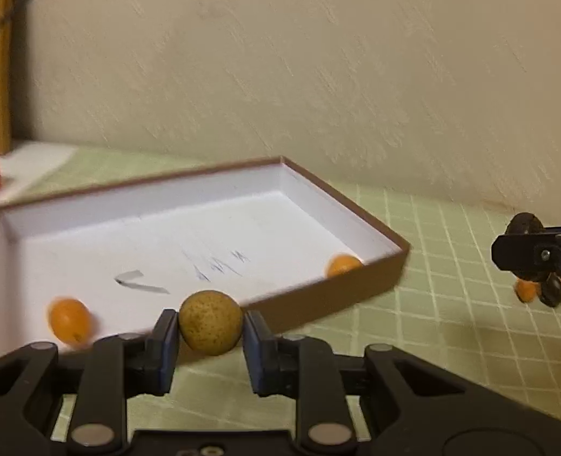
Guess how far the surface at (x=275, y=20) is from the lens. Use m.
0.476 m
Work out which of the surface at (x=203, y=226) and the surface at (x=236, y=319) is closer to the camera.
the surface at (x=236, y=319)
What's the camera depth reading for the surface at (x=305, y=1) (m)?
0.459 m
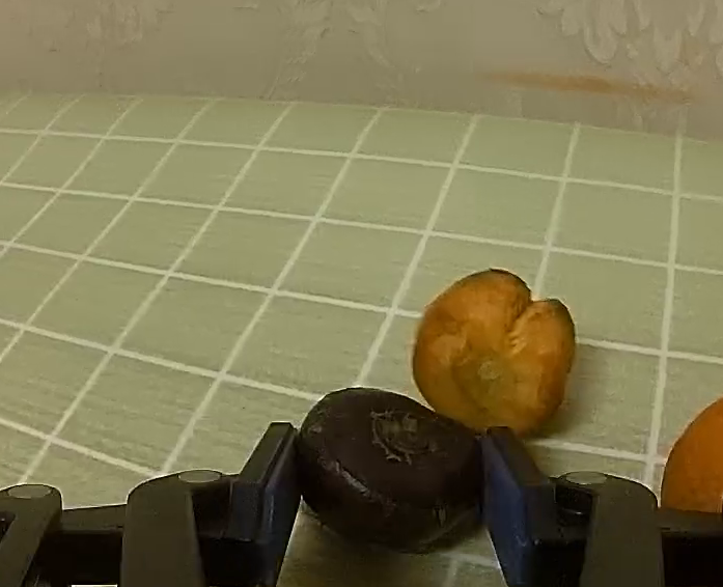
Guess how far the surface at (x=45, y=554) is from the lens. Use m.
0.081 m
Work out which of the surface at (x=332, y=465) and the surface at (x=145, y=204) is closer to the camera.
the surface at (x=332, y=465)
What's the camera depth reading for the surface at (x=266, y=282) (m)?
0.238 m
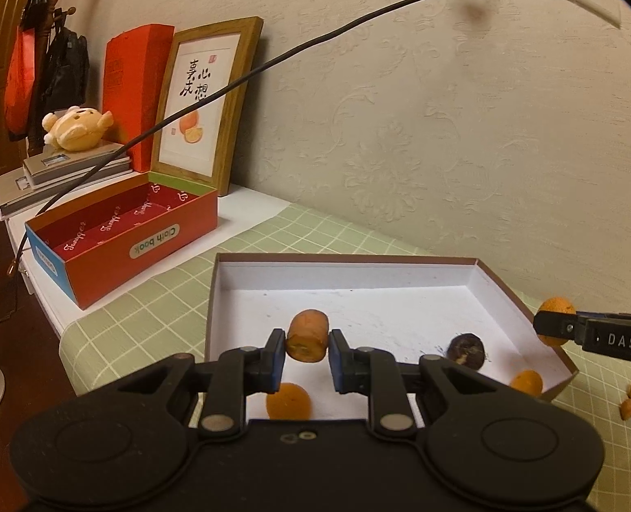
Guess how far the surface at (x=348, y=503) is from the lens. Use m.
0.038 m
Work out which of the surface at (x=273, y=149) and the surface at (x=335, y=75) is closer to the camera.
the surface at (x=335, y=75)
What's the camera depth reading for the surface at (x=481, y=195) (m)?
0.409 m
